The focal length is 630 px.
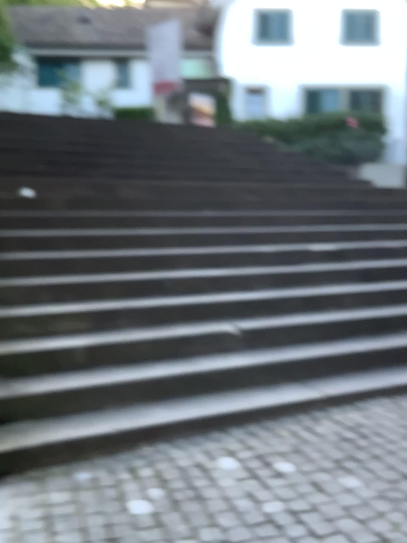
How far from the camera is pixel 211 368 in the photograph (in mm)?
3886

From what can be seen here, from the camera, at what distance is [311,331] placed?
15.0ft

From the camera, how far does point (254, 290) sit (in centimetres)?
493

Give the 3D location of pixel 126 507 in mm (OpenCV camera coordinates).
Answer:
(-317, 978, 2555)

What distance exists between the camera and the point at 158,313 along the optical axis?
4290mm

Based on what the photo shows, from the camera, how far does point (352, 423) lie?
3.50 m

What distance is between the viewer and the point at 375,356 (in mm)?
4401

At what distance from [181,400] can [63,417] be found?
676mm

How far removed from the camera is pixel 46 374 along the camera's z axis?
3.47 m

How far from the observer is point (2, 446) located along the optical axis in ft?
9.57

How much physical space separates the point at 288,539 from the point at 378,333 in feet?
8.56

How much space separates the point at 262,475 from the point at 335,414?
0.93 metres

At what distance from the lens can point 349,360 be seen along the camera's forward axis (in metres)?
4.30

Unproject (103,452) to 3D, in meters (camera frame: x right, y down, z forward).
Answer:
(-0.50, 0.90, 3.07)

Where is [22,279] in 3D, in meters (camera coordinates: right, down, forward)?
(-1.24, 0.05, 4.28)
